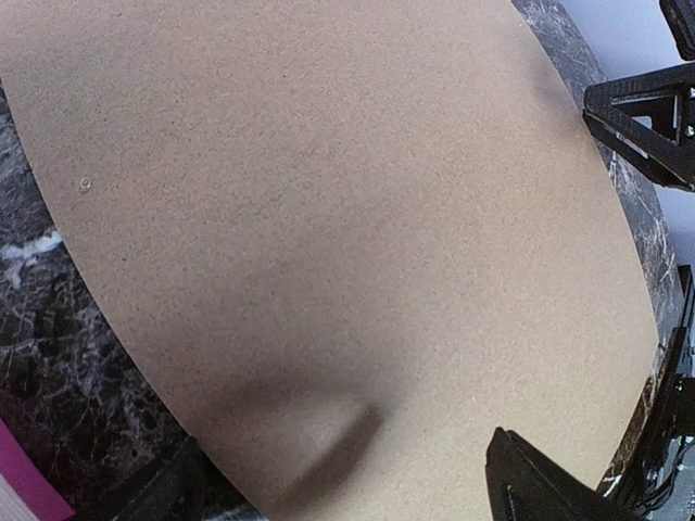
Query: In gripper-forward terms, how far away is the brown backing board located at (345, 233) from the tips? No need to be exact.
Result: The brown backing board located at (345, 233) is 0.06m ahead.
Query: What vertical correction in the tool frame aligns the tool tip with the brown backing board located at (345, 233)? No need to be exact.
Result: The TCP, moving up or down in gripper coordinates to center on the brown backing board located at (345, 233), needs to go 0.04m up.
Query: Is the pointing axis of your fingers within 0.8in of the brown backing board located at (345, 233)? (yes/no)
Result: no
